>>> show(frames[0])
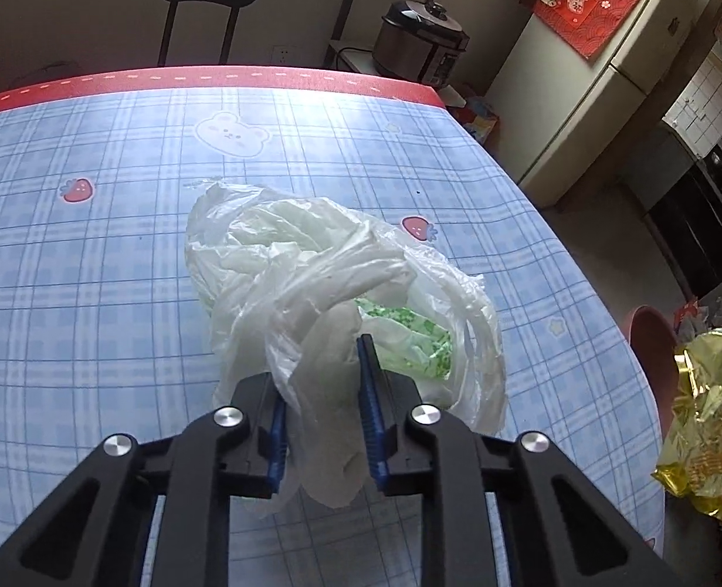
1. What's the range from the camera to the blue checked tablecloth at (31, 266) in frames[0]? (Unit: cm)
16.4 cm
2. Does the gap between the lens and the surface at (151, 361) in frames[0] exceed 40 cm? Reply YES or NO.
NO
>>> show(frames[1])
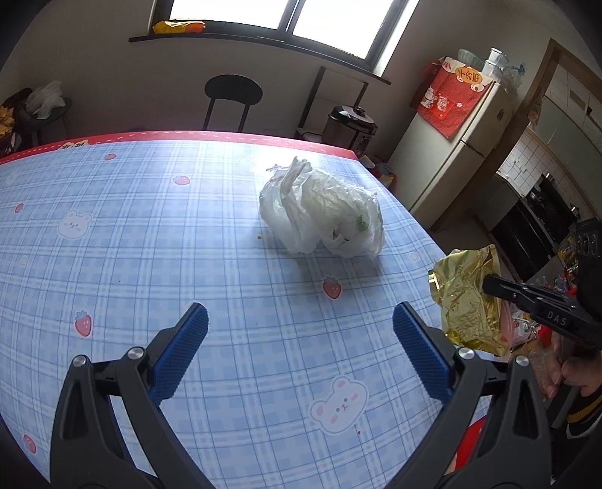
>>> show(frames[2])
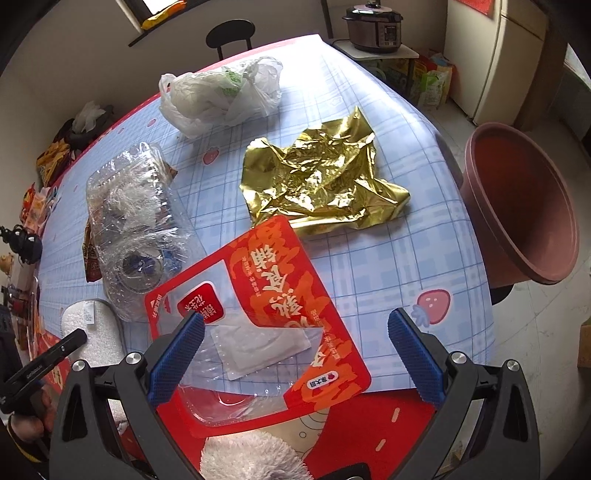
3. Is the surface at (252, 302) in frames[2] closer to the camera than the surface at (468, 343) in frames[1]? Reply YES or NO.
YES
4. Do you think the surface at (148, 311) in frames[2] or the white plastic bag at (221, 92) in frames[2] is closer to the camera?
the surface at (148, 311) in frames[2]
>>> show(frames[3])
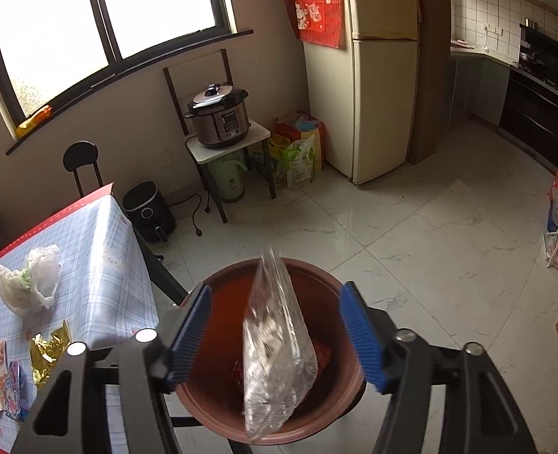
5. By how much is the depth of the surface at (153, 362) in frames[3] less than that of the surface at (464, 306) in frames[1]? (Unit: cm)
14.4 cm
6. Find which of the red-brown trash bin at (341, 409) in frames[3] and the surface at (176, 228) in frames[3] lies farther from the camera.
the surface at (176, 228) in frames[3]
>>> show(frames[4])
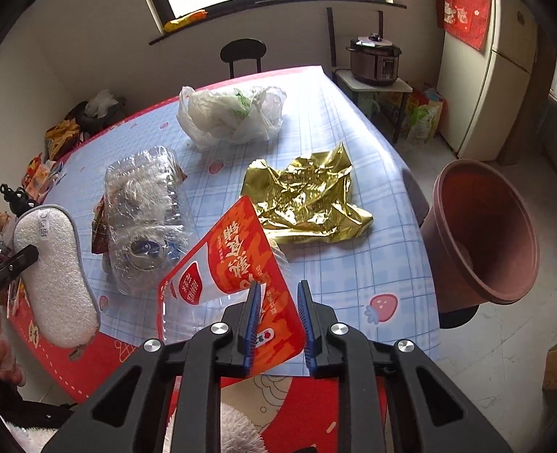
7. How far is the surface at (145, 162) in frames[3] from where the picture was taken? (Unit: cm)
135.7 cm
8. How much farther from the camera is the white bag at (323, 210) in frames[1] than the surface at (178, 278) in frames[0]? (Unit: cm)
6.4 cm
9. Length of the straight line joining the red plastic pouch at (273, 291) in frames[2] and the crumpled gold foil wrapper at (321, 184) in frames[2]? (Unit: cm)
10.7 cm
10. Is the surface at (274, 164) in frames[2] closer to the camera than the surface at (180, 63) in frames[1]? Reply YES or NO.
YES
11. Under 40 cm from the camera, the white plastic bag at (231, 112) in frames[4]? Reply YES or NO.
YES
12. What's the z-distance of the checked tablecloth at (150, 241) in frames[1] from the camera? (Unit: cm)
24.1 cm
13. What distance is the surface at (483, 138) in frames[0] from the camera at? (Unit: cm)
142.1 cm
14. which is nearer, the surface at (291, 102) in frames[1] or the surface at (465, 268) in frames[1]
the surface at (465, 268) in frames[1]
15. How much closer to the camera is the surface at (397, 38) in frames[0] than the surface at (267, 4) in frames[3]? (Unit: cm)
18.0 cm
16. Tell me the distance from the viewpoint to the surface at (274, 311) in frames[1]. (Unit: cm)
24.1 cm
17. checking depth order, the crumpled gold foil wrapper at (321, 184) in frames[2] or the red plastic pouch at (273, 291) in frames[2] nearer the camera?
the red plastic pouch
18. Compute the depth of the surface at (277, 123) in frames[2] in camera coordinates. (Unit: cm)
25.8 cm
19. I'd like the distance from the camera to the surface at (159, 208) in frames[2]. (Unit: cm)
18.2 cm
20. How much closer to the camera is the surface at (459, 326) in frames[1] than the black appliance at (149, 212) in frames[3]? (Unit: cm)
105.5 cm
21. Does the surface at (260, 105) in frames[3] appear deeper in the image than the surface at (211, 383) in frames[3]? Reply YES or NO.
YES
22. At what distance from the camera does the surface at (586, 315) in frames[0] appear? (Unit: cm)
27.6 cm
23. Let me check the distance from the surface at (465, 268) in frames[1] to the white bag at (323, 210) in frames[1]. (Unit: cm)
18.0 cm
